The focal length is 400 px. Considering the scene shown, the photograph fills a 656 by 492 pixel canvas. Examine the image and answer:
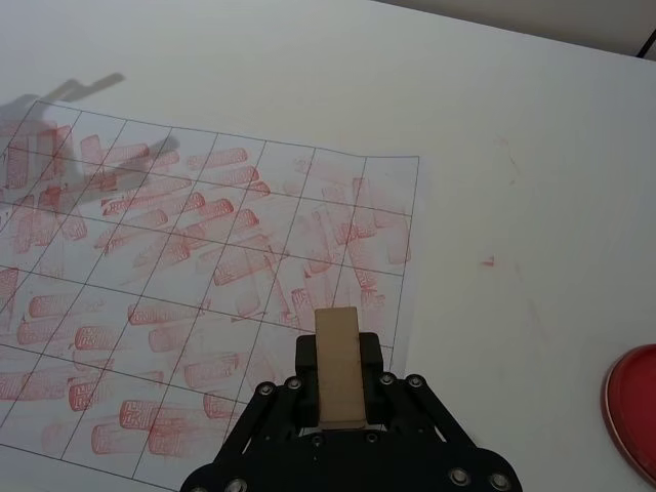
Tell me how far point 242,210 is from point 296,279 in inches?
2.05

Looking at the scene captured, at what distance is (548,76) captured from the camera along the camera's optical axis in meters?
0.269

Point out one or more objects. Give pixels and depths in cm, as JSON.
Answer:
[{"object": "wooden stamp", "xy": [338, 367], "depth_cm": 15.2}]

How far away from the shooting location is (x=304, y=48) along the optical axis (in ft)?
0.918

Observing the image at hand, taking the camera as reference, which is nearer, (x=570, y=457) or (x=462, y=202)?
(x=570, y=457)

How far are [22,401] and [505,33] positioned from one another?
14.29 inches

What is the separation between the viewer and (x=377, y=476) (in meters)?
0.098

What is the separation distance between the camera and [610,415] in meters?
0.174

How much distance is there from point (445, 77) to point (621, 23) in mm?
151

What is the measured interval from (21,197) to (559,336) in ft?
0.986

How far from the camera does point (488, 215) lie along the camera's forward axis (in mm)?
224

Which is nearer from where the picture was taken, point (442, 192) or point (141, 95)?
point (442, 192)

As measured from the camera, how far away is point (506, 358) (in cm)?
18.9

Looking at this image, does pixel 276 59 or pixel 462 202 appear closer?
pixel 462 202

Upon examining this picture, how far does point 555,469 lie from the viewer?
0.547 feet

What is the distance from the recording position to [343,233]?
0.219 meters

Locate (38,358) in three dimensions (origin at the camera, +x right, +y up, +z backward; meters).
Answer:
(-0.138, -0.053, -0.188)

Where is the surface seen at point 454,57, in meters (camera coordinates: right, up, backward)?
(0.086, 0.130, -0.277)
